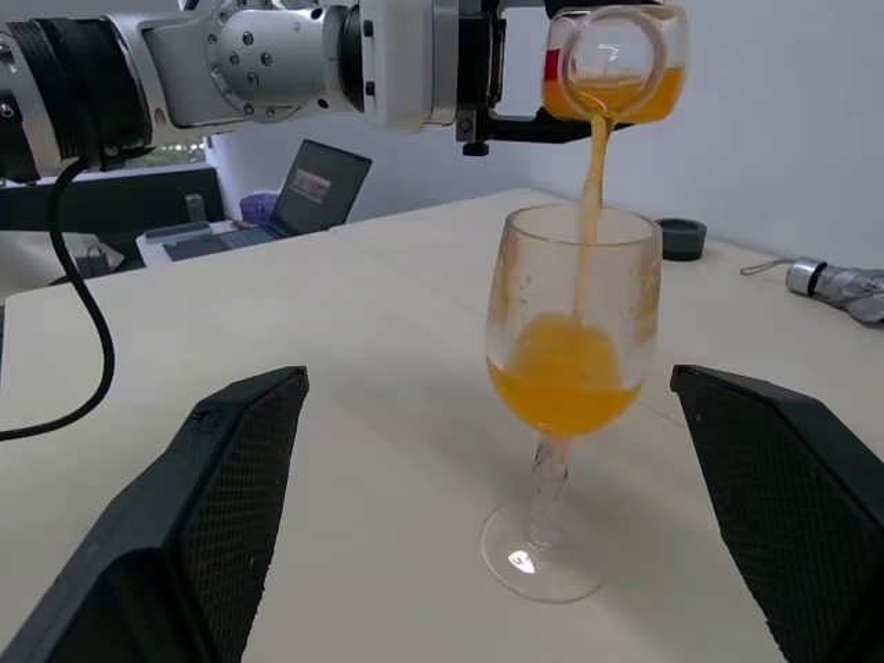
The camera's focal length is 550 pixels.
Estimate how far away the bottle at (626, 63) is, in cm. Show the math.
Physical size ≈ 4.9 cm
Edge pixels: (546, 58), (685, 67)
Apparent size = √((685 - 546)² + (67 - 58)²) = 139 px
Distance = focal length · physical size / apparent size = 550 · 4.9 / 139 = 19.4 cm
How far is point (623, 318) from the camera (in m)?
0.198
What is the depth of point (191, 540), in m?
0.059
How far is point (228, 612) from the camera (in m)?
0.067
